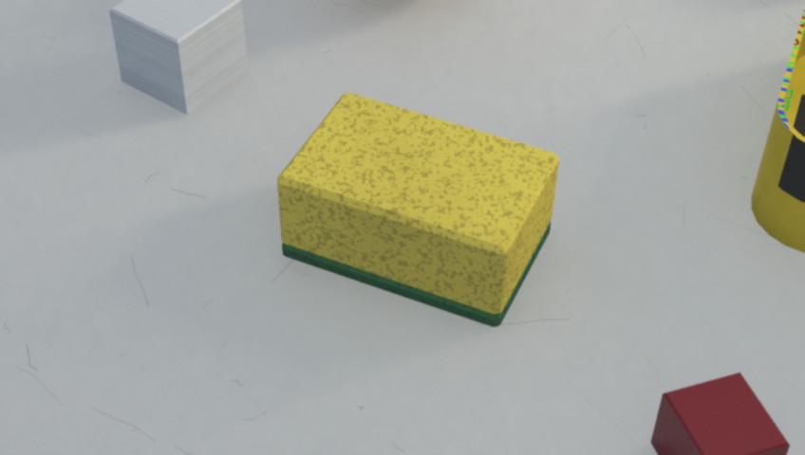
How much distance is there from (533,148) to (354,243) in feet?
0.245

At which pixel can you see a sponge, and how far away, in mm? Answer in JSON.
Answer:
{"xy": [418, 207], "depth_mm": 448}

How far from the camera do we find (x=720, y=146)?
53.6 cm

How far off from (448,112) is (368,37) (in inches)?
2.53

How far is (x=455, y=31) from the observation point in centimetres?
59.2

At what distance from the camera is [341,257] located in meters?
0.471

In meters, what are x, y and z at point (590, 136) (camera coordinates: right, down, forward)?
(0.079, -0.038, 0.539)

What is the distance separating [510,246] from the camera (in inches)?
17.21

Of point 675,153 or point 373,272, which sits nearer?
point 373,272

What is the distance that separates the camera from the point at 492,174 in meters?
0.461

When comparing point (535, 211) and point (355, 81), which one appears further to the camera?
point (355, 81)

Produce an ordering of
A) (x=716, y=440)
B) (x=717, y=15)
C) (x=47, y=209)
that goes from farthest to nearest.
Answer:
1. (x=717, y=15)
2. (x=47, y=209)
3. (x=716, y=440)

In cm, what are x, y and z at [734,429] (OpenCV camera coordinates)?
(10.2, 6.2, 39.6)

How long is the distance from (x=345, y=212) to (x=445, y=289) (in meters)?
0.045

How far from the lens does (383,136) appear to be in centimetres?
47.6

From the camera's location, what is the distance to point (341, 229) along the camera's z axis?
18.15 inches

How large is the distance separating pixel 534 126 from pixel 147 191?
0.163 meters

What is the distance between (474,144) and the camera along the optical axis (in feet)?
1.551
